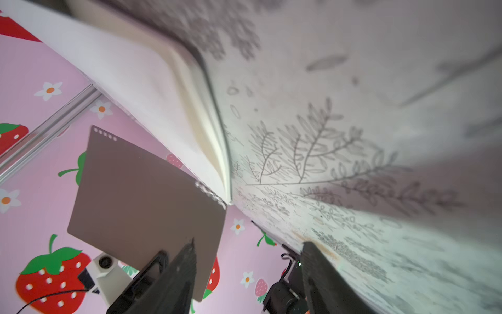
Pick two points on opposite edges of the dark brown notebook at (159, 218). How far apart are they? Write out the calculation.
Actual span: about 23.3 cm
Edges: (81, 178), (217, 249)
Apparent span = sqrt((217 - 81)^2 + (249 - 178)^2) = 153 px
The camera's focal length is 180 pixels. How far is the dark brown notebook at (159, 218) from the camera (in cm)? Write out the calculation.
Distance from the camera = focal length * actual span / apparent span = 180 * 23.3 / 153 = 27.4 cm
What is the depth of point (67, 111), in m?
0.56
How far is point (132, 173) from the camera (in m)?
0.26
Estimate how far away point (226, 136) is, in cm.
10.6
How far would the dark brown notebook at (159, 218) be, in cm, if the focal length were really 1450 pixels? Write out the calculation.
Distance from the camera = focal length * actual span / apparent span = 1450 * 23.3 / 153 = 220.8 cm
